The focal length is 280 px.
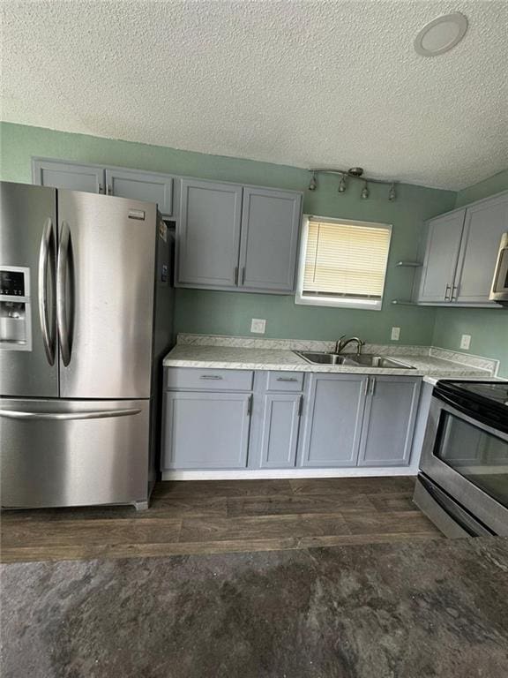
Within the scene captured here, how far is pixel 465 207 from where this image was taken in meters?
2.15

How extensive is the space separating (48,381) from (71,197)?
1.01m

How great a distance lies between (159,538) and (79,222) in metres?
1.81

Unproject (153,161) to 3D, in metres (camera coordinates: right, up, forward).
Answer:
(-0.81, 1.42, 2.25)

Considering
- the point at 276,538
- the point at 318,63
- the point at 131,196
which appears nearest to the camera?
the point at 318,63

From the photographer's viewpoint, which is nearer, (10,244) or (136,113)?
(10,244)

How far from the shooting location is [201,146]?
2205 mm

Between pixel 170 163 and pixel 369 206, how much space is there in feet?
5.75

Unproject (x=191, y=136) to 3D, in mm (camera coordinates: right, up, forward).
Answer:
(-461, 1501, 2078)

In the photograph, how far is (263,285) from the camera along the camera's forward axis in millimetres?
2238

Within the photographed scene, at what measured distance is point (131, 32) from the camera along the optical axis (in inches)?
50.8

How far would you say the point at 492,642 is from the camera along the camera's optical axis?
357 millimetres

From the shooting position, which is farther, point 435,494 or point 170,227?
point 170,227

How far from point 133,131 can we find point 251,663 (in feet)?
8.95

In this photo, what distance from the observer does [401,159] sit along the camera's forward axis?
216 centimetres

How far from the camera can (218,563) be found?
45 cm

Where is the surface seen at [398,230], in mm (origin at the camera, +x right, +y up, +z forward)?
(1342, 1006, 2609)

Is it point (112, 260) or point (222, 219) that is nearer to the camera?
point (112, 260)

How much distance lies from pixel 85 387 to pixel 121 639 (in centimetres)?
152

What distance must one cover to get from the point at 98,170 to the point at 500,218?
109 inches

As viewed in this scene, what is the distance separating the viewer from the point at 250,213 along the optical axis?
2.14m

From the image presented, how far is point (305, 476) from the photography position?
7.26 feet

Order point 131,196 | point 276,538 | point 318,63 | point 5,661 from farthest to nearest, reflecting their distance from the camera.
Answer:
point 131,196, point 276,538, point 318,63, point 5,661
